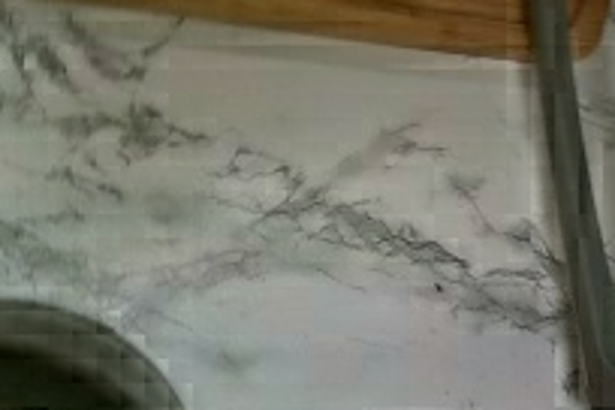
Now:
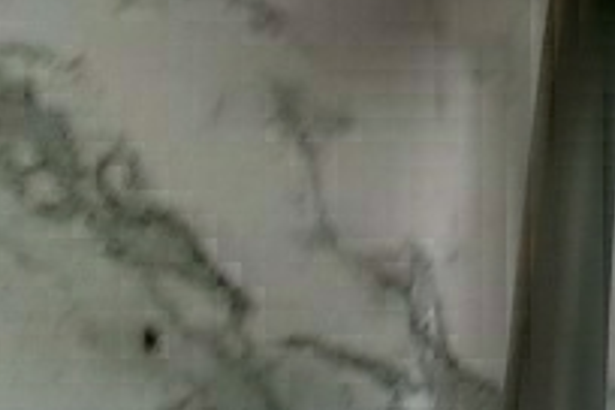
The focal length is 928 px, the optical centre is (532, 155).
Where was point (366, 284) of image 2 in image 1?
[511, 242]
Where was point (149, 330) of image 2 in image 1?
[437, 285]
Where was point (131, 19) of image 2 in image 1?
[390, 174]
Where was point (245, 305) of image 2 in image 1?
[467, 265]
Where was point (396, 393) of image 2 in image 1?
[537, 280]
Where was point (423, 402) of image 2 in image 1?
[549, 281]
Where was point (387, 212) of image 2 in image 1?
[509, 210]
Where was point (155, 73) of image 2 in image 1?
[406, 191]
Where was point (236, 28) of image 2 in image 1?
[427, 161]
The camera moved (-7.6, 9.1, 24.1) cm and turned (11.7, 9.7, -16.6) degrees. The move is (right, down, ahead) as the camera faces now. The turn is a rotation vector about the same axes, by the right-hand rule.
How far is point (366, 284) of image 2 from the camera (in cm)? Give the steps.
In image 1: (511, 242)
Lens distortion: small
Corrected for the turn = (511, 242) rotated by (-11.7, -9.7, 16.6) degrees = (295, 407)
Parallax in y = 407 - 284 = 123 px
Pixels from centre = 407 - 155 = 252 px
Depth = (focal length · move down - pixels from centre · move ahead) / parallax = (928 · 9.1 - 252 · 24.1) / 123 = (8444.8 - 6073.2) / 123 = 2371.6 / 123 = 19.3 cm
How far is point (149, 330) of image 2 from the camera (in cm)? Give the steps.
In image 1: (437, 285)
Lens distortion: small
Corrected for the turn = (437, 285) rotated by (-11.7, -9.7, 16.6) degrees = (201, 433)
Parallax in y = 433 - 330 = 103 px
Pixels from centre = 433 - 155 = 278 px
Depth = (focal length · move down - pixels from centre · move ahead) / parallax = (928 · 9.1 - 278 · 24.1) / 103 = (8444.8 - 6699.8) / 103 = 1745 / 103 = 16.9 cm
